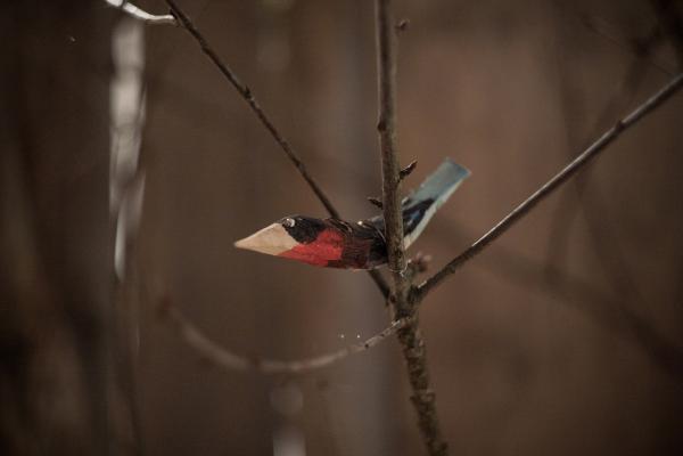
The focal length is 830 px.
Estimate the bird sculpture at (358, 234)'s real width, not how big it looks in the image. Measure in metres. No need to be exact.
0.03m
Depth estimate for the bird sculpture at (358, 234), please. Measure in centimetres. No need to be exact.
48cm
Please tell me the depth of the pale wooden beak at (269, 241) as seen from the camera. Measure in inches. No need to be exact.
18in
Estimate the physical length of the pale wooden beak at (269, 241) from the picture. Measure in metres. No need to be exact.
0.03m
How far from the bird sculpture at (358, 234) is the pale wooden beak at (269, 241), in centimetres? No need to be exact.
6cm
